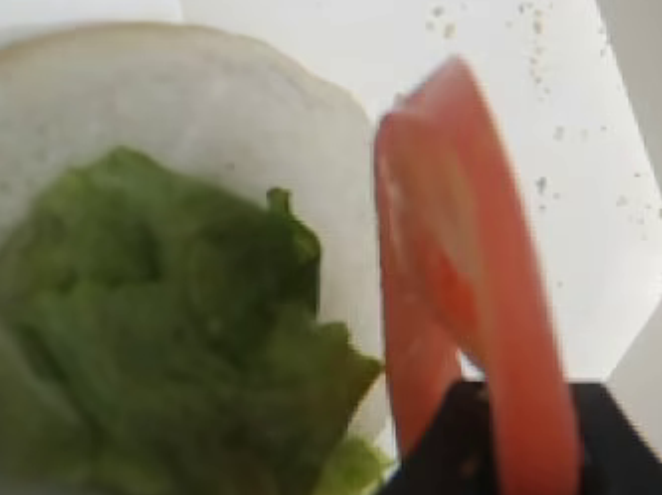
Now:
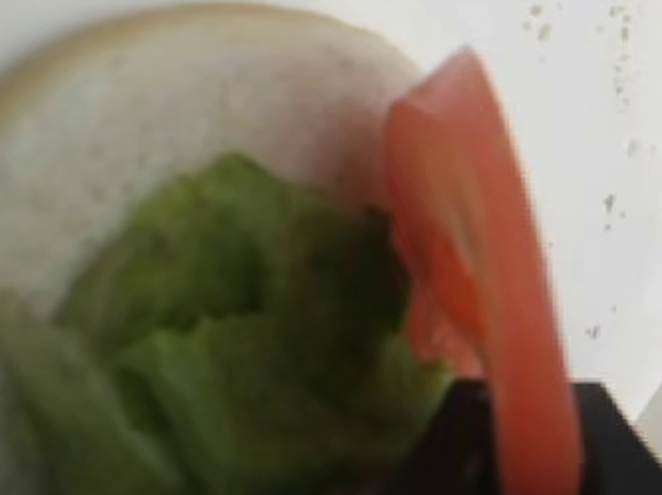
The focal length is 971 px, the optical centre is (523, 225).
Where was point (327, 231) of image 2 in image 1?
[216, 210]
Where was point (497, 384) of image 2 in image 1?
moved
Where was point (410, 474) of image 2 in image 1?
on the gripper
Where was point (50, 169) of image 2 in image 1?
out of view
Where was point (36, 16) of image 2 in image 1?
out of view
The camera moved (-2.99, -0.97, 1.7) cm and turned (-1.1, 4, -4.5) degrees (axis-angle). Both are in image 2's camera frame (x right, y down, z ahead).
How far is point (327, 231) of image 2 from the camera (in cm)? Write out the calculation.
Match in image 1: (216, 210)
Lens distortion: small
Corrected for the turn = (216, 210) rotated by (1.1, -4, 4.5) degrees = (142, 163)
Disparity in x = 142 - 327 = -185 px
Pixels from centre = 142 - 523 = -381 px
Depth = (focal length * move right - pixels from centre * move ahead) / disparity = (971 * (-2.99) - (-381) * 1.7) / (-185) = (-2903.29 - (-647.7)) / (-185) = -2255.59 / (-185) = 12.2 cm
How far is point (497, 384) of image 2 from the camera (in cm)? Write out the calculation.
Match in image 1: it moved, so can't triangulate
Estimated depth ≈ 9.6 cm
